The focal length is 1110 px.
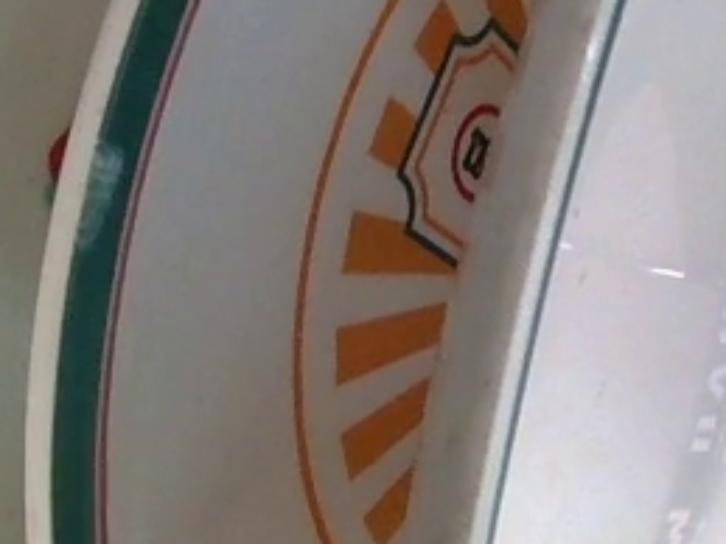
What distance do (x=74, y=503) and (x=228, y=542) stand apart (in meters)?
0.030

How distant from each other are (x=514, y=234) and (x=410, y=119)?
60 mm

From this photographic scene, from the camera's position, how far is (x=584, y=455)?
152mm

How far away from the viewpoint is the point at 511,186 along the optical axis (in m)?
0.062

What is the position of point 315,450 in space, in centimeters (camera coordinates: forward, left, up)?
(12.0, 0.5, -2.0)

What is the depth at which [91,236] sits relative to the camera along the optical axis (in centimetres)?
8.2

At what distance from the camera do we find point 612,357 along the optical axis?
0.504 feet

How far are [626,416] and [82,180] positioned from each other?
0.335 feet

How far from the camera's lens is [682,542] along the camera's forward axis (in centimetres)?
17.7

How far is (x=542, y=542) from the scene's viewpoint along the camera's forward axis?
147 mm

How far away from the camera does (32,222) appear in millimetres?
91

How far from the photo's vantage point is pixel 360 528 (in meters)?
0.128

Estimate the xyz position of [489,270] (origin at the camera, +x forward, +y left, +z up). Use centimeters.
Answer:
(6.2, -0.7, 0.0)

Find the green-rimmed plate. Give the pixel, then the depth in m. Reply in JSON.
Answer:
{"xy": [654, 343], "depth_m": 0.162}
